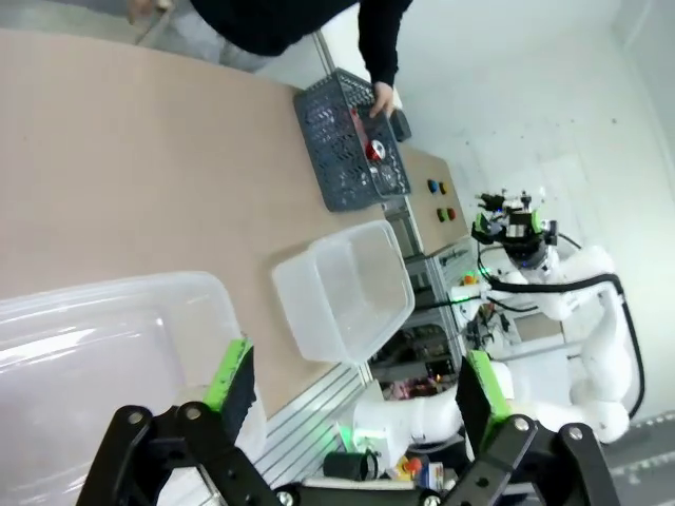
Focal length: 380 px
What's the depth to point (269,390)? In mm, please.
542 millimeters
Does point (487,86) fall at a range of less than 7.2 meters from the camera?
yep
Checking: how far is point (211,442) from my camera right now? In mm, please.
83 millimeters
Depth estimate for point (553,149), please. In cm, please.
274.9 centimeters
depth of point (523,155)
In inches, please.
113.7 inches
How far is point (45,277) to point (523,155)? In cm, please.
330.5 centimeters
